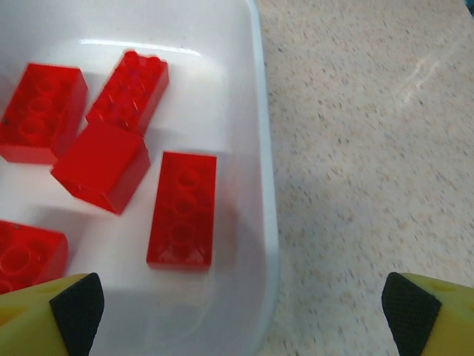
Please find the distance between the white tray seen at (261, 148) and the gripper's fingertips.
Close to 6.1 cm.
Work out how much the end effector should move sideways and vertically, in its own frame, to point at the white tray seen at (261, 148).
You'd move 0.9 cm to the right and 2.8 cm up.
